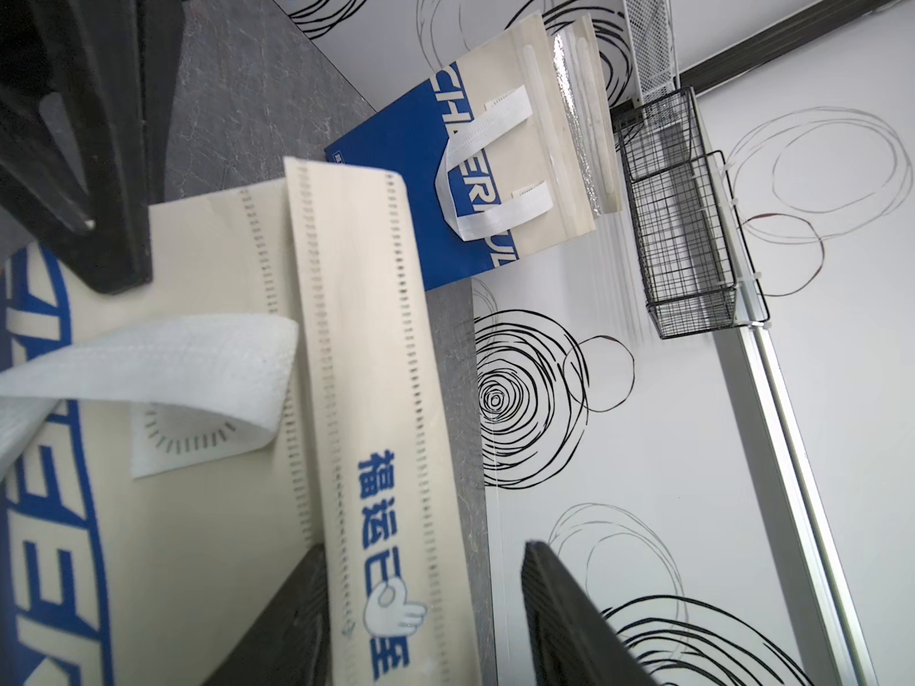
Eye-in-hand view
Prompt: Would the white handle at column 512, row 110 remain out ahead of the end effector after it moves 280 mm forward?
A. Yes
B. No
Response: A

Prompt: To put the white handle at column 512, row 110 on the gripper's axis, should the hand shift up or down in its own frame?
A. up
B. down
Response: A

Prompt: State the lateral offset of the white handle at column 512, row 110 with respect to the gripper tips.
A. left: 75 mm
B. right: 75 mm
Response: B

